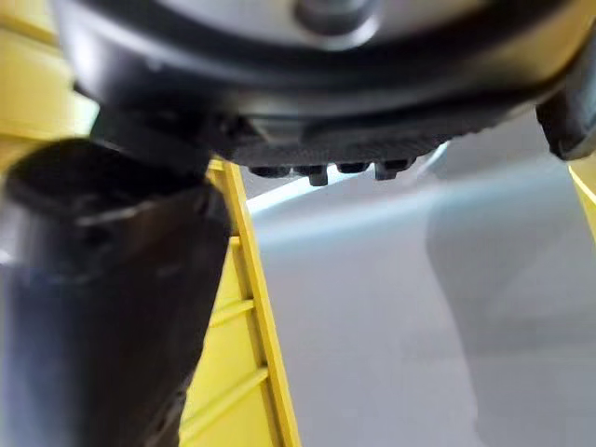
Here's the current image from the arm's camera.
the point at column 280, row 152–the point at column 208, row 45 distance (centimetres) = 3.1
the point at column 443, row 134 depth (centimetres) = 6.2
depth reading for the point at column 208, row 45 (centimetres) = 4.6
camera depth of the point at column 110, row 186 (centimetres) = 4.8
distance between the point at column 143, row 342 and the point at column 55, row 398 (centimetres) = 1.5
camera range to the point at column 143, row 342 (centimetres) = 5.2
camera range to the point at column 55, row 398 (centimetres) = 4.5
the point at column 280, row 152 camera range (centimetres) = 7.4
